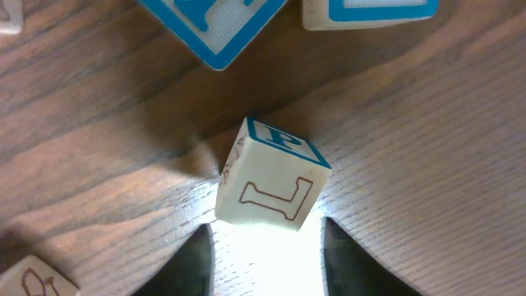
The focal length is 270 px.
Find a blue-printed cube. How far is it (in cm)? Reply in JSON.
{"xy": [276, 169], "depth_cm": 9.0}
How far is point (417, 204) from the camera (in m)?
0.13
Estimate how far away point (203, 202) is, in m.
0.12
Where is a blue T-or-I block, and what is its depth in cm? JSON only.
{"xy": [216, 25], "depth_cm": 6.9}
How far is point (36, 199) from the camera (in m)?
0.11
